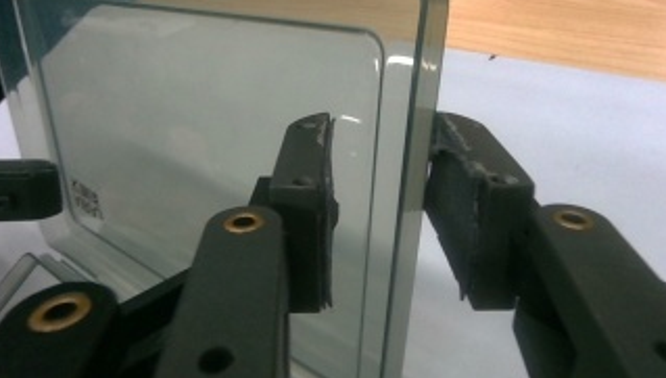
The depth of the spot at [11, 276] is 227 mm.
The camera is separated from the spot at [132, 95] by 187 mm.
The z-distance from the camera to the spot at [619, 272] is 61 mm.
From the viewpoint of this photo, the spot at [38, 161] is 226 mm away.
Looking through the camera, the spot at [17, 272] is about 227 mm away.
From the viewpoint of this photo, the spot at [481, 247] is 79 mm away.
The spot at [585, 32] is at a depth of 246 mm.
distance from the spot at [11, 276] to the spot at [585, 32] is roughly 327 mm
